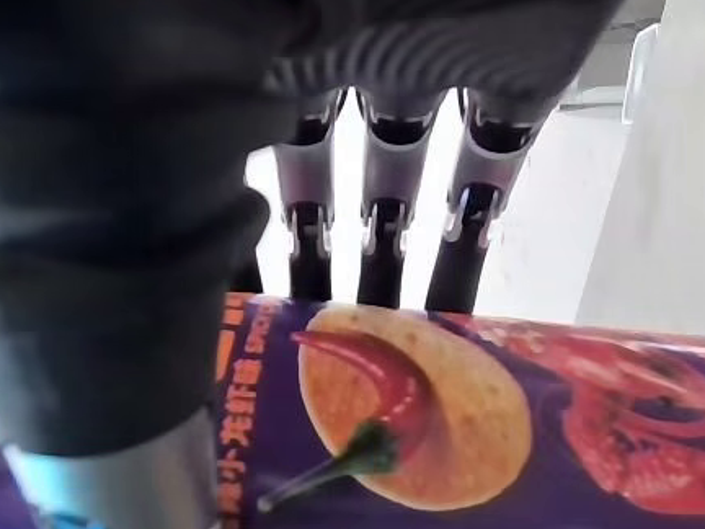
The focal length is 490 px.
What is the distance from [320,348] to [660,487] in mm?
65

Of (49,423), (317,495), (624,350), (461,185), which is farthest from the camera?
(461,185)

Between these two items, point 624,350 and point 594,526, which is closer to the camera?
point 594,526

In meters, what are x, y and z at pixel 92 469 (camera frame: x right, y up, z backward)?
(-0.032, -0.025, -0.056)

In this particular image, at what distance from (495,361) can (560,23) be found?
0.189 ft

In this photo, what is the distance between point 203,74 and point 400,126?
0.282 ft

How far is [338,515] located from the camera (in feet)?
0.269

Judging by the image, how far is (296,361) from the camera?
0.311 feet

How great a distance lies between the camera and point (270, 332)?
9.9 cm

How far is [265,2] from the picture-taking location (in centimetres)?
5.0

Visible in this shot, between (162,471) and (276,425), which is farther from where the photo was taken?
(276,425)

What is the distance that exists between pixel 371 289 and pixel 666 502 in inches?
3.58

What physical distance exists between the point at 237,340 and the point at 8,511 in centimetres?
5.0

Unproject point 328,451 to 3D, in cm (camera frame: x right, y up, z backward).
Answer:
(-0.4, -3.3, -8.6)

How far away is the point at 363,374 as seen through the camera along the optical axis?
0.094m

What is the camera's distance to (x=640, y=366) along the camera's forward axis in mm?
104

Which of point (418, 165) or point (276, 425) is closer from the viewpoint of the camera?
point (276, 425)

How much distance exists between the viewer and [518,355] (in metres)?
0.102

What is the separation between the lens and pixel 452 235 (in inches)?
5.61

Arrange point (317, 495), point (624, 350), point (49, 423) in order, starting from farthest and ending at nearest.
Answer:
1. point (624, 350)
2. point (317, 495)
3. point (49, 423)

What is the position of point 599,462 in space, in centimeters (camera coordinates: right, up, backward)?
(4.4, -3.6, -9.0)

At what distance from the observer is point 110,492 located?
0.057m
